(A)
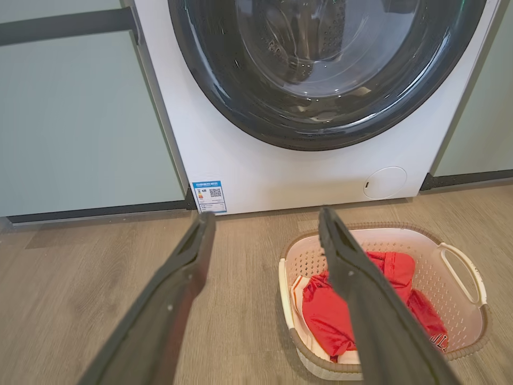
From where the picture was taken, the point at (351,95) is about 48.1 cm away.
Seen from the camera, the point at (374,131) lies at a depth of 50.3 cm.
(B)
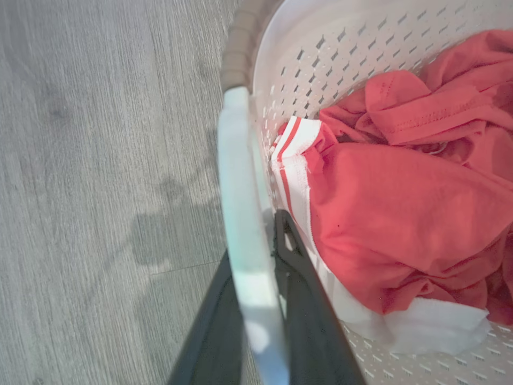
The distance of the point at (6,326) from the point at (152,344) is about 13.7 cm.
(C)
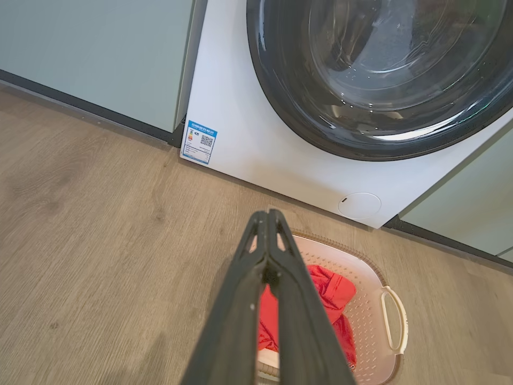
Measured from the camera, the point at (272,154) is 61.6 cm away.
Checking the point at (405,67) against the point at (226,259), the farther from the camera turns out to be the point at (226,259).
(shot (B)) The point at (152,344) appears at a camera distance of 24.9 cm.
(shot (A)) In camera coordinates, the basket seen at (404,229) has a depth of 47.7 cm.
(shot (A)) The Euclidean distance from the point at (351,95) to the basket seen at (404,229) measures 27.1 cm.
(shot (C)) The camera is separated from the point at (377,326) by 46.0 cm.
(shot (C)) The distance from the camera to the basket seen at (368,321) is 48.1 cm.
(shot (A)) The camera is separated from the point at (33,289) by 63.2 cm.
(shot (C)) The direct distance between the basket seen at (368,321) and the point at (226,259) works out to 30.7 cm.
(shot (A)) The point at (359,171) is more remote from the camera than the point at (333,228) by 53.9 cm.
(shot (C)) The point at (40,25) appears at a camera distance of 49.4 cm.
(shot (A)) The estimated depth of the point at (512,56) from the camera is 47.3 cm.
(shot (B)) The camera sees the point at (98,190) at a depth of 24.6 cm.
